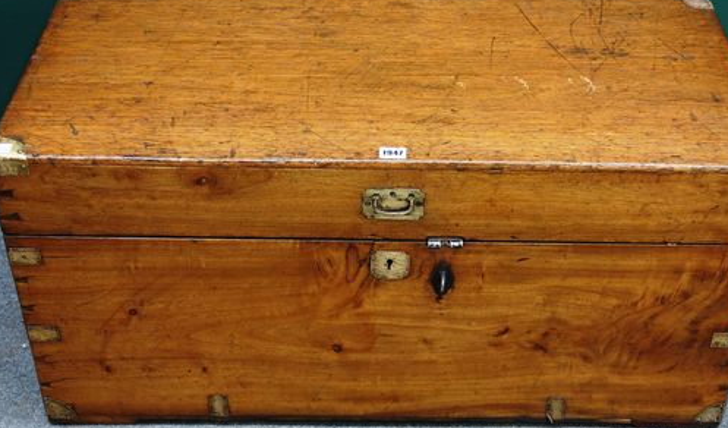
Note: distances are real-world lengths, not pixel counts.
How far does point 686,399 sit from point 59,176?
3.25ft

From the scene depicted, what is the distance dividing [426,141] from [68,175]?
479 mm

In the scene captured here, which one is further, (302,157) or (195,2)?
(195,2)

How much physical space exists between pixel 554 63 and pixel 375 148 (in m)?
0.35

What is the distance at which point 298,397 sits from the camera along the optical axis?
1732 millimetres

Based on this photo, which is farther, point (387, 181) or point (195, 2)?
point (195, 2)

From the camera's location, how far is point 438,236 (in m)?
1.55

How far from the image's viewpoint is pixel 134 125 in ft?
5.01

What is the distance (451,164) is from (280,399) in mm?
507

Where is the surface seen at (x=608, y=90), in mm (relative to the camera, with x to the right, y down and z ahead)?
(353, -179, 1602)

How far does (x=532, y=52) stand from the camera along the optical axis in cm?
168

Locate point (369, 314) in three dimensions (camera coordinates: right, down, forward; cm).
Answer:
(1, 15, 163)

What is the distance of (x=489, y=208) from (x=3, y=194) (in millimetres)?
655

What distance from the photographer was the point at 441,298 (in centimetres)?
161

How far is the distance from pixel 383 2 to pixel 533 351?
2.00 ft

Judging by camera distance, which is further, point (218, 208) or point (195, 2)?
point (195, 2)

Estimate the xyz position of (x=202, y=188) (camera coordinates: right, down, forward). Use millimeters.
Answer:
(-216, -34, 1499)

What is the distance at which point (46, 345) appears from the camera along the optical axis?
1.67m

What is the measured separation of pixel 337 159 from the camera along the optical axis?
57.8 inches

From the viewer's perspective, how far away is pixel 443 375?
1701mm

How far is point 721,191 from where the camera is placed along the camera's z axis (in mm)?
1484
